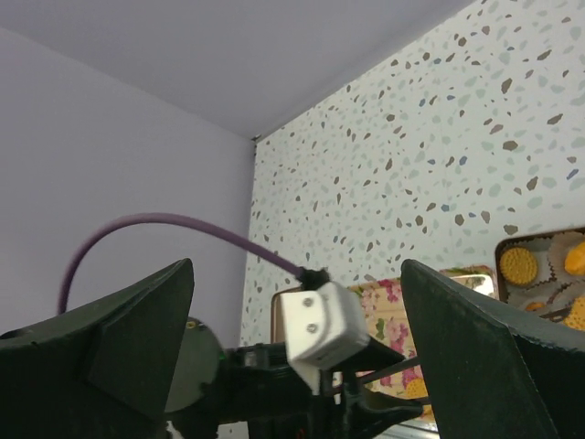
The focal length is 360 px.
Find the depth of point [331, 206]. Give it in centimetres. 79.5 centimetres
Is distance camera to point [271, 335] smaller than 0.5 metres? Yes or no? no
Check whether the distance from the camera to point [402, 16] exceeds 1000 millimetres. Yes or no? no
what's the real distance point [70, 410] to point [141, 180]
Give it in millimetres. 933 millimetres
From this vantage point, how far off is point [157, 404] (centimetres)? 11.2 centimetres
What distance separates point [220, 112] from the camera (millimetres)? 1060 millimetres
